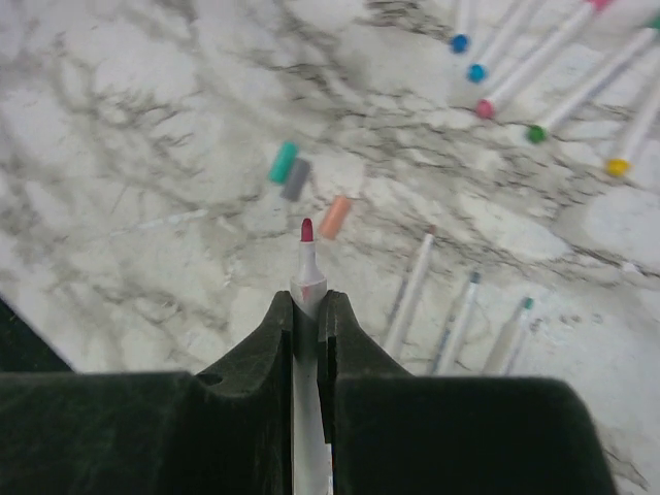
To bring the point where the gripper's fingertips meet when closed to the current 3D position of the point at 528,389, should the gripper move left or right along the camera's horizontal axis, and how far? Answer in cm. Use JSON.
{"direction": "right", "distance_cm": 2.3}

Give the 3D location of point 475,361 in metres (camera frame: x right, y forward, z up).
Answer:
(0.094, 0.264, -0.073)

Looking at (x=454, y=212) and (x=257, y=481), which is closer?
(x=257, y=481)

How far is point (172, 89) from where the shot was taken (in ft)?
1.086

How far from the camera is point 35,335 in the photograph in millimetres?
346

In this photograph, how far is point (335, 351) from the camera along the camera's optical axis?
9.0cm

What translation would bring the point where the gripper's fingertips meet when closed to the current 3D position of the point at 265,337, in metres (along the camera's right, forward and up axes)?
(-0.009, -0.051, -0.003)

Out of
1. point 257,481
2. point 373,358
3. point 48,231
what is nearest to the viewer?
point 257,481

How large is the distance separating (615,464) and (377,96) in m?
0.281

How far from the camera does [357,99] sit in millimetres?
295

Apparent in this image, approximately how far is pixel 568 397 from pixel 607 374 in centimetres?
26.8

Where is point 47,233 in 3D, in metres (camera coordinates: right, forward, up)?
(-0.248, 0.350, 0.014)

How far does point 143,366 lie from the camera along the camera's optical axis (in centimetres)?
32.1

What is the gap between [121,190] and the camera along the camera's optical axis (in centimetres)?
33.6

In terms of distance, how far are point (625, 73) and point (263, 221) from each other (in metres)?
0.259

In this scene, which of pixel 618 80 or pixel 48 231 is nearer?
pixel 618 80

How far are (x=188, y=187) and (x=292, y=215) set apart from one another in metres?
0.091

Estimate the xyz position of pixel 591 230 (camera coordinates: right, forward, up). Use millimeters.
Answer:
(164, 254, 12)

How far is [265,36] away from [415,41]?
116 millimetres

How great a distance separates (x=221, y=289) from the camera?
1.014 feet

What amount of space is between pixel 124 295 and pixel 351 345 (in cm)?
29.3

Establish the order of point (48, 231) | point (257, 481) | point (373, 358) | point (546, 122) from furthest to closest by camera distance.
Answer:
point (48, 231) > point (546, 122) > point (373, 358) > point (257, 481)

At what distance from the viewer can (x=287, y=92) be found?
308mm

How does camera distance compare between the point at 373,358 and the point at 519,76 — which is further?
the point at 519,76

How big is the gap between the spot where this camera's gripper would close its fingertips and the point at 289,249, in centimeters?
15.3

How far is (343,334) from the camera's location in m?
0.100

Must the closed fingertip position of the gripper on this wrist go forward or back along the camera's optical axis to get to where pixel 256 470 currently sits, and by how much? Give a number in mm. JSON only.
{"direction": "back", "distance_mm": 91}
